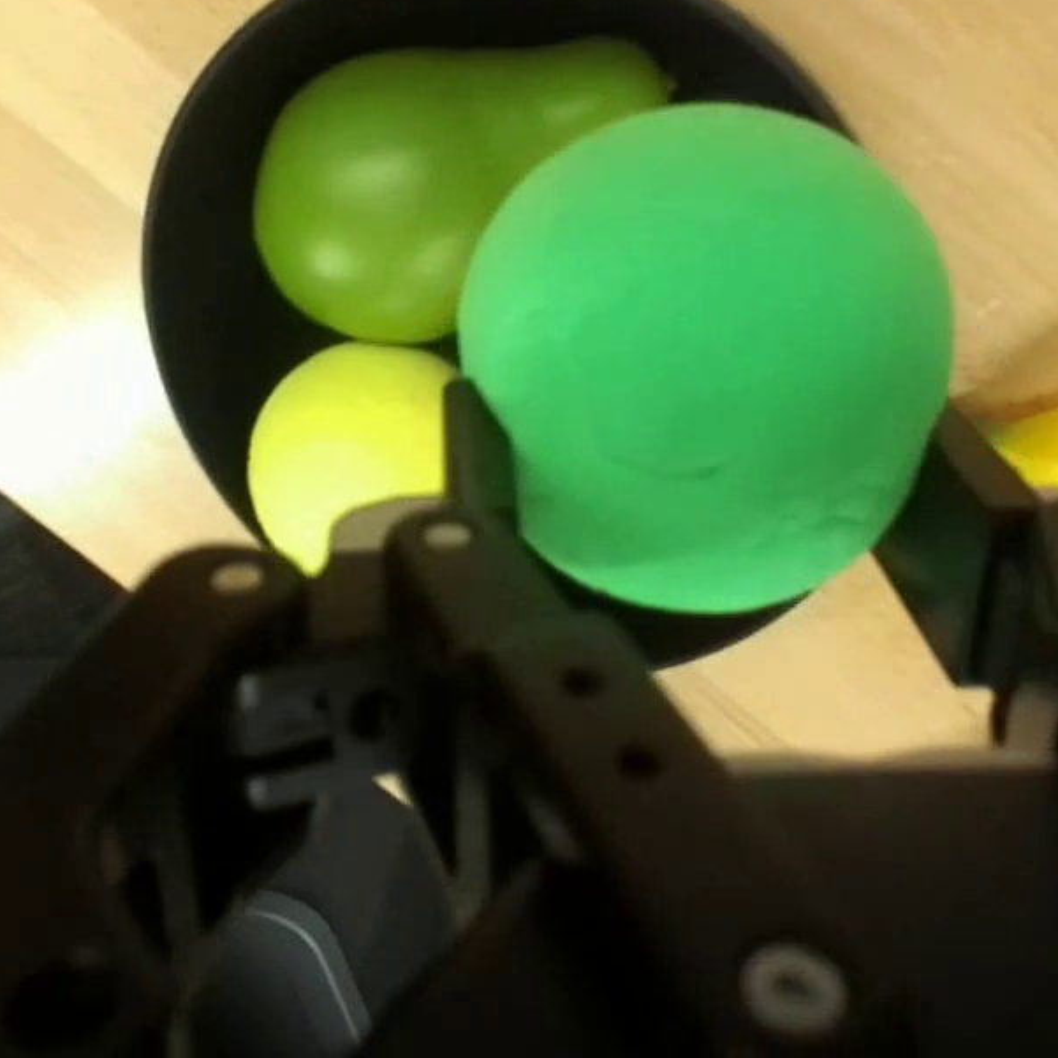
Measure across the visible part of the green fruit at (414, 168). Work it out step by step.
Actual size ≈ 7.6 cm
Endpoints: (290, 302), (528, 47)
Size in the image = √((528 − 290)² + (302 − 47)²) = 349 px
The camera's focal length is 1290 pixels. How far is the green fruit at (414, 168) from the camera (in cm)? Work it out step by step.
Distance = focal length × actual size ÷ size in the image = 1290 × 7.6 ÷ 349 = 28.1 cm
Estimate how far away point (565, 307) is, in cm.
14.7
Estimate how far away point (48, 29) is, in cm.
34.1
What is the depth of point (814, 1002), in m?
0.067
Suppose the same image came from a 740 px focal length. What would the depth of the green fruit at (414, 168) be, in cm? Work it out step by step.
Distance = focal length × actual size ÷ size in the image = 740 × 7.6 ÷ 349 = 16.1 cm
